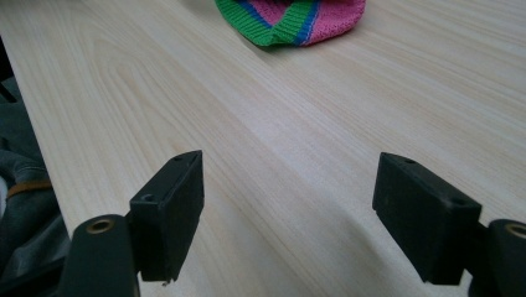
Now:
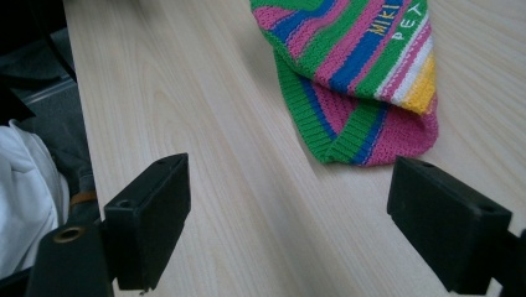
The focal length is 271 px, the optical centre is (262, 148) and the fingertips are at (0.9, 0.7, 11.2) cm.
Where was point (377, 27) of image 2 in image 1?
out of view
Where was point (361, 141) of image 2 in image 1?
[301, 23]
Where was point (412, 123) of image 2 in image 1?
[343, 4]
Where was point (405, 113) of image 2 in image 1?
[335, 1]
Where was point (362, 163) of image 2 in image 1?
[306, 39]
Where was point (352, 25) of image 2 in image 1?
out of view
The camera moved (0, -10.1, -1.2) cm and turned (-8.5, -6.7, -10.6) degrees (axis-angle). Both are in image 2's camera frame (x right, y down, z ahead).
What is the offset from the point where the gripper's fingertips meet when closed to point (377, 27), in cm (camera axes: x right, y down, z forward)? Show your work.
Same point in image 1: out of view, so can't triangulate
Depth by eye ≈ 21.6 cm
Right of the camera ≈ 9.2 cm
Down from the camera ≈ -9.8 cm
Offset = (right, down, depth) − fingertips = (9.2, -9.8, 21.6) − (0.9, 0.7, 11.2) = (8.3, -10.5, 10.4) cm
Would closing now pinch that exact spot? no
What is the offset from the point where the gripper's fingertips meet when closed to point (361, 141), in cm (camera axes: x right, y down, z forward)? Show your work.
Same point in image 1: (301, 23)
Lens distortion: small
Without the rotation = (301, 23) rotated by (8.5, 6.7, 10.6) degrees = (368, -21)
Disparity in y = -21 − 141 = -162 px
Pixels from centre = -21 − 148 = -169 px
Depth = (focal length × move down − pixels from centre × move ahead) ÷ disparity = (271 × (-10.1) − (-169) × (-1.2)) ÷ (-162) = (-2737.1 − 202.8) ÷ (-162) = -2939.9 ÷ (-162) = 18.1 cm
Right of the camera = (x − centre x) × depth ÷ focal length = (361 − 262) × 18.1 ÷ 271 = 6.6 cm
Down from the camera = (y − centre y) × depth ÷ focal length = (141 − 148) × 18.1 ÷ 271 = -0.5 cm
Offset = (right, down, depth) − fingertips = (6.6, -0.5, 18.1) − (0.9, 0.7, 11.2) = (5.7, -1.2, 6.9) cm
Would closing now pinch that exact spot? no
